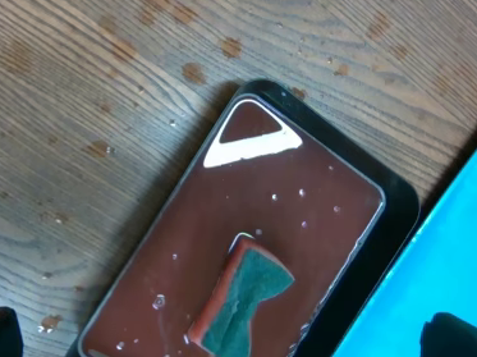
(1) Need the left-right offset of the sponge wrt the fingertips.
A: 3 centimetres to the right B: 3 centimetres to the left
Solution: A
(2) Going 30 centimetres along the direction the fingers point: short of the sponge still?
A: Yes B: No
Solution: B
